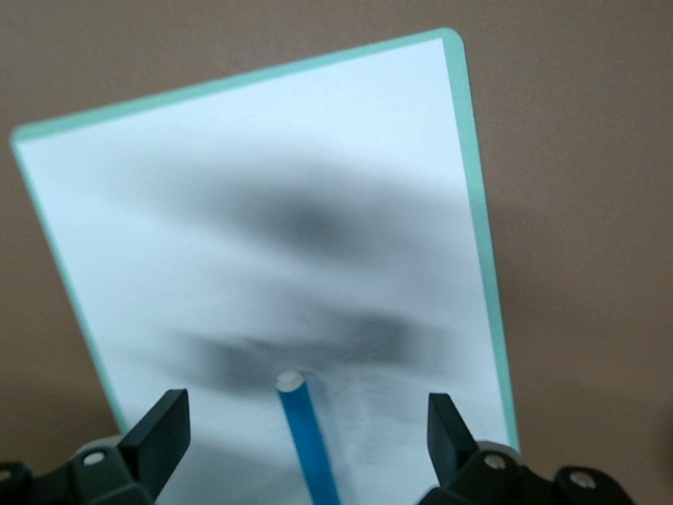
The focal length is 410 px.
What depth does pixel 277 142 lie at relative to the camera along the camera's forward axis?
0.651 feet

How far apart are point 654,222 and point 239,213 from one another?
21.3 centimetres

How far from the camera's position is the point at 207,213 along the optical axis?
206 millimetres

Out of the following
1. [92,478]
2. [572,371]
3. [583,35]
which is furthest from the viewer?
[572,371]

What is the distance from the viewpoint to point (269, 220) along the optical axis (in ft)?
0.677

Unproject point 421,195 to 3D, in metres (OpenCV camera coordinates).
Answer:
(0.041, -0.030, 0.204)

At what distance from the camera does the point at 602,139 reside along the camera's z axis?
7.86 inches

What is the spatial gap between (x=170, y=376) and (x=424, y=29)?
221 millimetres

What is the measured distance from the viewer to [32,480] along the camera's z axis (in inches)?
4.15

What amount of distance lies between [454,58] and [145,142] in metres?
0.154

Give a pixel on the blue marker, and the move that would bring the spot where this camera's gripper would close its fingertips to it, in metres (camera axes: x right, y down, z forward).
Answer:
(307, 442), offset (-0.006, 0.041, 0.053)

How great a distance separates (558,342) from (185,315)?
0.666 ft

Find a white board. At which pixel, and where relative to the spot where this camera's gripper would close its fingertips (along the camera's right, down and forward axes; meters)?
(263, 210), offset (-0.027, -0.082, 0.041)

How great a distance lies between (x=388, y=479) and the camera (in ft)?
0.782

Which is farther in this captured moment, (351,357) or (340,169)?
(351,357)

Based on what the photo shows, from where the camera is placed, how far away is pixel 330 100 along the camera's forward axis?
0.195 metres

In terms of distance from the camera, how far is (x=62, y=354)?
0.733ft

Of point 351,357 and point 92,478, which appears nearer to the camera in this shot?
point 92,478

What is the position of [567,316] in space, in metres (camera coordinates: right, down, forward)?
(0.123, 0.033, 0.218)
